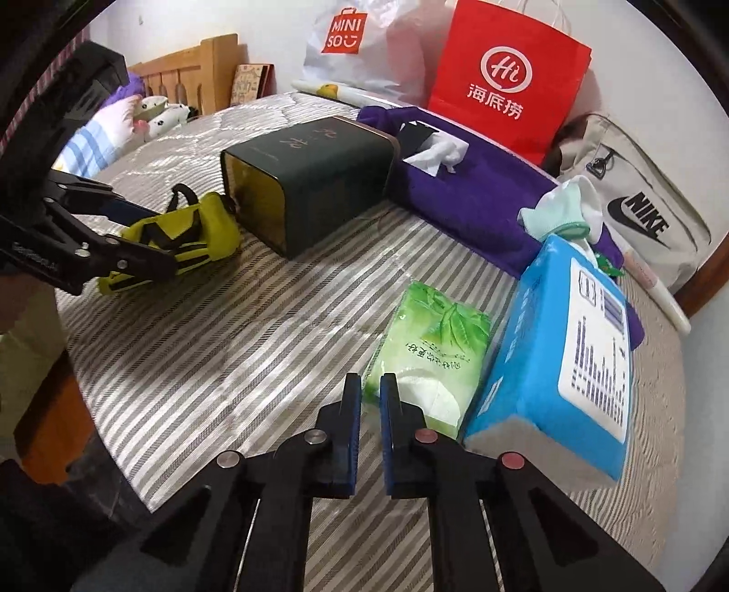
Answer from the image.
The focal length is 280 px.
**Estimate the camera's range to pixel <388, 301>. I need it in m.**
Approximately 0.184 m.

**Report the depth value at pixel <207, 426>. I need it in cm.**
Its depth is about 12.1 cm.

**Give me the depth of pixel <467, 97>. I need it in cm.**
That's 35.3 cm.

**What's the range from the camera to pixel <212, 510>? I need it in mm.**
45 mm, roughly.

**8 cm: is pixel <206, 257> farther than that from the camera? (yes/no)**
yes

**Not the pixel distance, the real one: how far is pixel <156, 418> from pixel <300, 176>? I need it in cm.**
Close to 16.3 cm.

